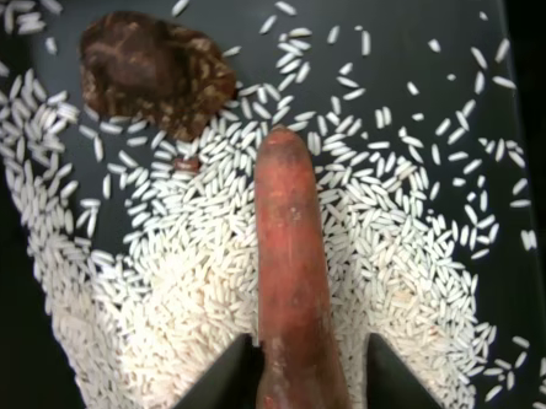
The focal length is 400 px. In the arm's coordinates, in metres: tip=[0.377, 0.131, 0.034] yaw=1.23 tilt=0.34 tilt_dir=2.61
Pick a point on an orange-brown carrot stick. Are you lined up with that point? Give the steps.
Orange-brown carrot stick: pixel (292, 248)
Spot straight below the gripper: (307, 349)
Error right in the picture ~ -0.004 m
Error up in the picture ~ 0.022 m
Picture right, in the arm's axes = (cos(yaw), sin(yaw)) = (cos(1.23), sin(1.23)) = (0.334, 0.942)
Picture up, in the arm's axes = (-sin(yaw), cos(yaw)) = (-0.942, 0.334)
Move = error right * picture right + error up * picture up = -0.004 * (0.334, 0.942) + 0.022 * (-0.942, 0.334) = (-0.022, 0.004) m
New position = tip + move = (0.377, 0.131) + (-0.022, 0.004) = (0.355, 0.135) m
Length of the move = sqrt((-0.022)**2 + 0.004**2) = 0.022 m
Lined up (within 0.02 m)? 0.022 >= 0.02, so no
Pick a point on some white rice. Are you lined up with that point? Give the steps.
White rice: pixel (185, 280)
Spot straight below the gripper: (307, 349)
Error right in the picture ~ -0.039 m
Error up in the picture ~ 0.006 m
Picture right, in the arm's axes = (cos(yaw), sin(yaw)) = (cos(1.23), sin(1.23)) = (0.334, 0.942)
Picture up, in the arm's axes = (-sin(yaw), cos(yaw)) = (-0.942, 0.334)
Move = error right * picture right + error up * picture up = -0.039 * (0.334, 0.942) + 0.006 * (-0.942, 0.334) = (-0.019, -0.035) m
New position = tip + move = (0.377, 0.131) + (-0.019, -0.035) = (0.358, 0.096) m
Length of the move = sqrt((-0.019)**2 + (-0.035)**2) = 0.040 m
Lined up (within 0.02 m)? 0.040 >= 0.02, so no
